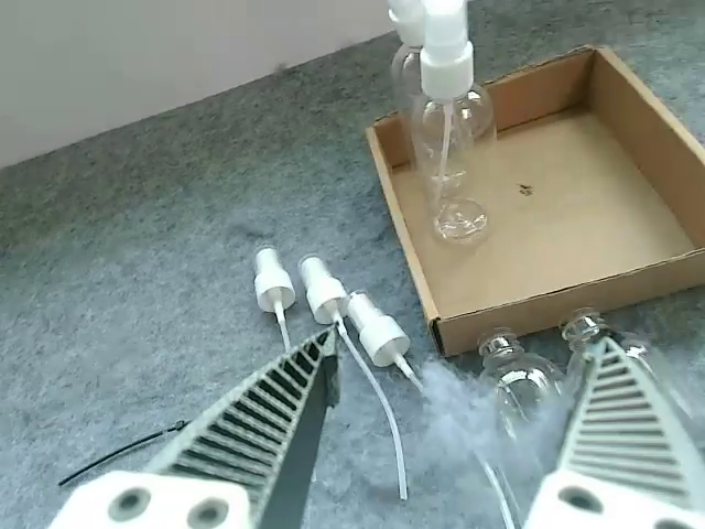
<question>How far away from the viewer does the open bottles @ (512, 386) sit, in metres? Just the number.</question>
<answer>0.221</answer>
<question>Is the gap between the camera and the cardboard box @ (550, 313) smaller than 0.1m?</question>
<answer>no</answer>
